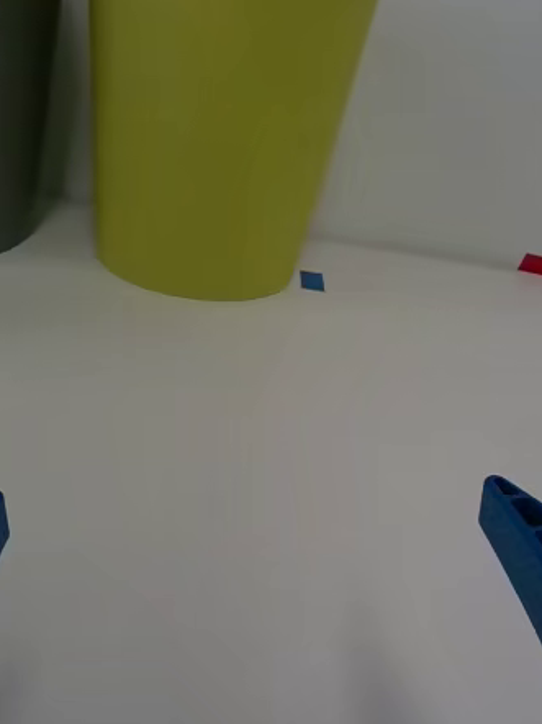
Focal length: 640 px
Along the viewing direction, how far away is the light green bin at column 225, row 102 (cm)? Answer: I'd estimate 37.1 cm.
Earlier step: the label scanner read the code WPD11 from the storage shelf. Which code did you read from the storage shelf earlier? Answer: WPD11
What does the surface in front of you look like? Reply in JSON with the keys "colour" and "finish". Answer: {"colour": "white or light grey", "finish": "plain and smooth"}
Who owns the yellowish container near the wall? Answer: Can't tell from the photo.
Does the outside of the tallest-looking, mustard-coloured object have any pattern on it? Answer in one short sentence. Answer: No, the part in view is plain, with no pattern.
